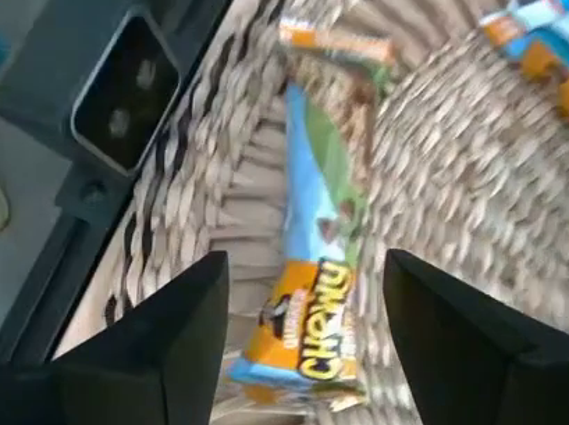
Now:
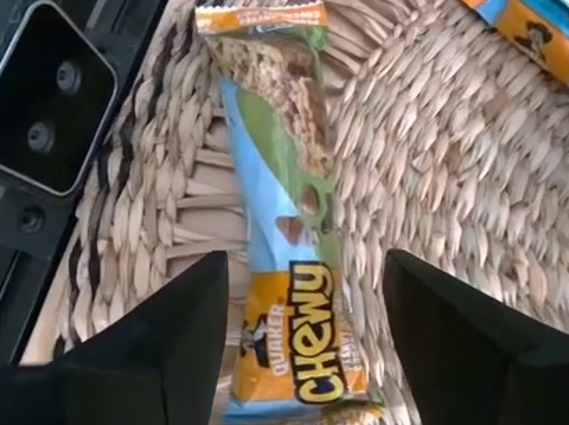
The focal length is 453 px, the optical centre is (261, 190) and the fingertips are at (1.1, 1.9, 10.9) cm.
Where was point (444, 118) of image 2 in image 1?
[465, 140]
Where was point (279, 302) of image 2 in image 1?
[303, 288]
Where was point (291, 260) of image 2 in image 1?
[322, 256]
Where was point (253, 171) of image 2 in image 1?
[305, 177]
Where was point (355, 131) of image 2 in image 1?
[385, 143]
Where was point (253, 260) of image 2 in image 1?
[289, 247]
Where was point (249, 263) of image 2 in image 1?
[284, 249]
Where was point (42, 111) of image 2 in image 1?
[122, 102]
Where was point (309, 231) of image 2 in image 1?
[342, 236]
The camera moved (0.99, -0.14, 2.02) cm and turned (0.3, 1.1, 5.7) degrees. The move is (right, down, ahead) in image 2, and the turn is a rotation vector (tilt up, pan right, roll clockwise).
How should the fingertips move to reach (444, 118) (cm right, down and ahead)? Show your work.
Match in image 1: (465, 140)
Lens distortion: small
Without the rotation = (465, 140) rotated by (-0.3, -1.1, -5.7) degrees = (449, 123)
Disparity in x = 449 - 444 = 5 px, too small to triangulate
Depth by eye ≈ 14.2 cm
Right of the camera = (x - centre x) · depth / focal length = (444 - 261) · 14.2 / 453 = 5.7 cm
Down from the camera = (y - centre y) · depth / focal length = (118 - 190) · 14.2 / 453 = -2.3 cm
Offset = (right, down, depth) - fingertips = (5.7, -2.3, 14.2) - (1.1, 1.9, 10.9) = (4.6, -4.2, 3.3) cm
Would closing now pinch that exact spot? no
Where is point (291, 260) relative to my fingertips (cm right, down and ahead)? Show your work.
Match in image 1: (322, 256)
Lens distortion: small
Without the rotation = (322, 256) rotated by (-0.3, -1.1, -5.7) degrees = (320, 252)
Disparity in x = 320 - 291 = 29 px
Pixels from centre = 320 - 261 = 59 px
Depth = (focal length · move right - pixels from centre · move ahead) / disparity = (453 · 0.99 - 59 · 2.02) / 29 = (448.47 - 119.18) / 29 = 329.29 / 29 = 11.4 cm
Right of the camera = (x - centre x) · depth / focal length = (291 - 261) · 11.4 / 453 = 0.8 cm
Down from the camera = (y - centre y) · depth / focal length = (260 - 190) · 11.4 / 453 = 1.8 cm
Offset = (right, down, depth) - fingertips = (0.8, 1.8, 11.4) - (1.1, 1.9, 10.9) = (-0.3, -0.1, 0.5) cm
Would closing now pinch that exact spot? yes
